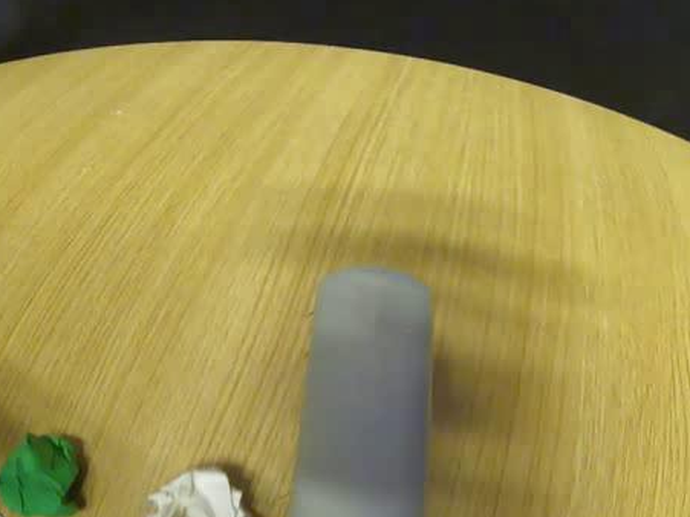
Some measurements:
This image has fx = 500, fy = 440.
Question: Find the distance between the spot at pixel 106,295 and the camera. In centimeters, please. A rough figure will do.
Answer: About 22 cm.

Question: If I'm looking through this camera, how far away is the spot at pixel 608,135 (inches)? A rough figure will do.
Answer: It's roughly 13 in from the lens.

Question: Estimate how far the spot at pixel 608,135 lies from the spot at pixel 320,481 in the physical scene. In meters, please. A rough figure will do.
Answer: Looks like 0.36 m.

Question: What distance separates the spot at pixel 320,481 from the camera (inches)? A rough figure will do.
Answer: The spot at pixel 320,481 sits about 4 in away.

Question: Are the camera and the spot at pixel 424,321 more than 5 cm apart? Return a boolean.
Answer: true

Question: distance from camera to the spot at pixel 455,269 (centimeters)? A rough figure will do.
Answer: Approximately 24 cm.

